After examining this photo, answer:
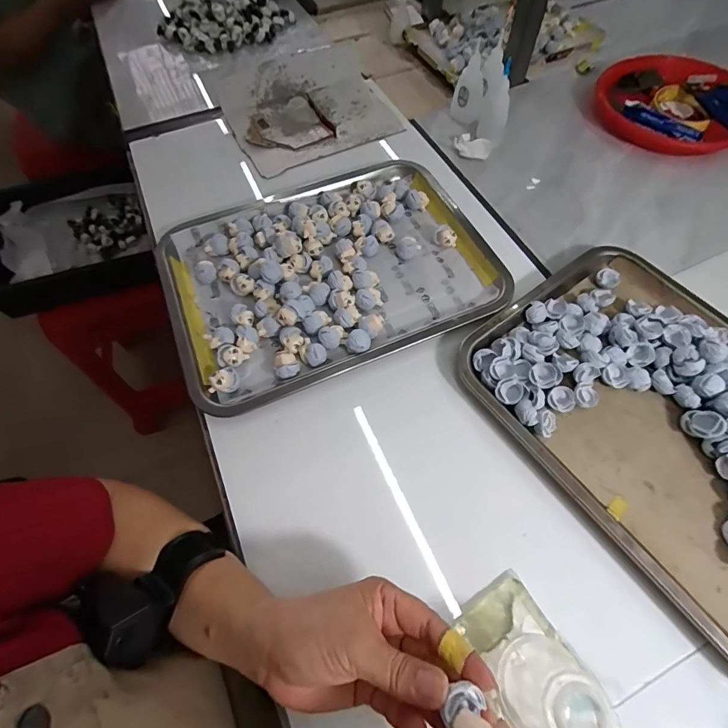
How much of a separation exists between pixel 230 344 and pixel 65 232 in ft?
3.549

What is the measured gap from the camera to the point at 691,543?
31.7 centimetres

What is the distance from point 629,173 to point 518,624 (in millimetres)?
561

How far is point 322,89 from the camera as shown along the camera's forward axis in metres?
0.737

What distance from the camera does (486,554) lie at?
36.3 cm

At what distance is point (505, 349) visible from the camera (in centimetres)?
37.4

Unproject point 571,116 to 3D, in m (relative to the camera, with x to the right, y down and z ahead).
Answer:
(0.312, -0.373, 0.574)

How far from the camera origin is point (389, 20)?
2.554ft

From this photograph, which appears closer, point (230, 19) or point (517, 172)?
point (517, 172)

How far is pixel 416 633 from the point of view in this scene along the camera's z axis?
23.9 centimetres

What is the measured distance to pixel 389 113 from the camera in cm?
63.5

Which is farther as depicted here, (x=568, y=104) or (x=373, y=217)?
(x=568, y=104)

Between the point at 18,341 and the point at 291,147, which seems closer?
the point at 291,147

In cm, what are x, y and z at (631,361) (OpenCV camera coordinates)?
(26.2, -0.2, 37.9)

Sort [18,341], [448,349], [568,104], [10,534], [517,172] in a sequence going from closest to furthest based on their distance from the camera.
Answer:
[10,534]
[448,349]
[517,172]
[568,104]
[18,341]

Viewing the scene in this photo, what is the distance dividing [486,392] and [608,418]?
0.118m

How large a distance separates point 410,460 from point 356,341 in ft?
0.435

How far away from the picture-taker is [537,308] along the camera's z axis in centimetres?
39.9

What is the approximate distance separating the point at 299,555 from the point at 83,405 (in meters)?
1.116

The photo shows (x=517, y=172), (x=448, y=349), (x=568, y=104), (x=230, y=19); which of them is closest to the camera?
(x=448, y=349)

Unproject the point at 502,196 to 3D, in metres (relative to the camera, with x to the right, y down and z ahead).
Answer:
(0.186, -0.225, 0.514)

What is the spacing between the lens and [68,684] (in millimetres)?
192
